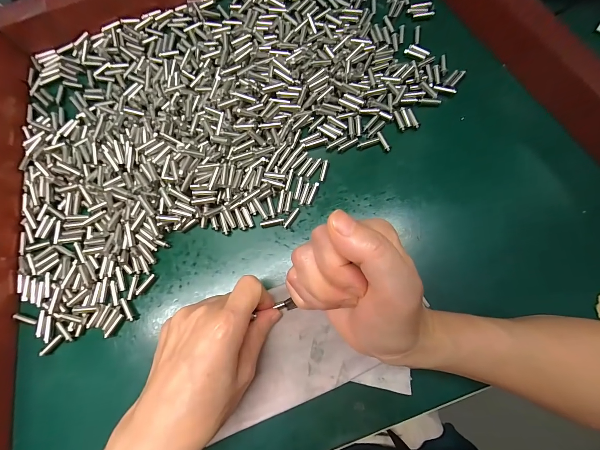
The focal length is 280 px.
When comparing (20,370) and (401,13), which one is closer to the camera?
(20,370)

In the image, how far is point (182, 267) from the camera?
0.248 m

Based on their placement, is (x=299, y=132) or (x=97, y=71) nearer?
(x=299, y=132)

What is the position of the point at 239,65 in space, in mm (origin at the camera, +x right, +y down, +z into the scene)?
(-58, -154, 273)

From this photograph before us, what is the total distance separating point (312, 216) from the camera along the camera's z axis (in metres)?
0.253

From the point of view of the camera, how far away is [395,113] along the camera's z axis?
0.265 m

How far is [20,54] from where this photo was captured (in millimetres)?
279

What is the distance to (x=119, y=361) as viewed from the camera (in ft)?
0.774

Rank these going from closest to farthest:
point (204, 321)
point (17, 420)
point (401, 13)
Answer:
1. point (204, 321)
2. point (17, 420)
3. point (401, 13)

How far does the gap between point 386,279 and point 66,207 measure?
0.286 m

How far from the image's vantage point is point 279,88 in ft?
0.850

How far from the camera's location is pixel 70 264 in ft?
0.806

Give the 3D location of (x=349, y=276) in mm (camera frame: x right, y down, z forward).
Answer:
(25, 26, 144)

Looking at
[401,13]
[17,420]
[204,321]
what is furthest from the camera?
[401,13]

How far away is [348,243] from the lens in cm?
13.1

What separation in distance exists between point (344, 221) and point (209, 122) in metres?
0.184

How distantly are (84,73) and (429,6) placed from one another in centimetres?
35.8

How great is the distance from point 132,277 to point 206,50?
22.9cm

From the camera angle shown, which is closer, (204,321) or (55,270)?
(204,321)

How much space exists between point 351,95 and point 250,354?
0.775 ft

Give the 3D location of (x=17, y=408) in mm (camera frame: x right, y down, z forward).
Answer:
(-227, 147, 228)

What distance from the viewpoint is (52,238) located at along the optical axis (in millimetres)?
254

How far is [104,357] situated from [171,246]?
0.104m
